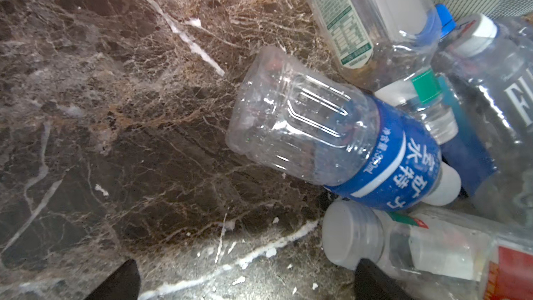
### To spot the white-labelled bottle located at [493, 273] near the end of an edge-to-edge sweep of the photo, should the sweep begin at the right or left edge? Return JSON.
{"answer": "left"}

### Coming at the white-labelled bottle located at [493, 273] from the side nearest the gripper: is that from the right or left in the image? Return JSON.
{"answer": "left"}

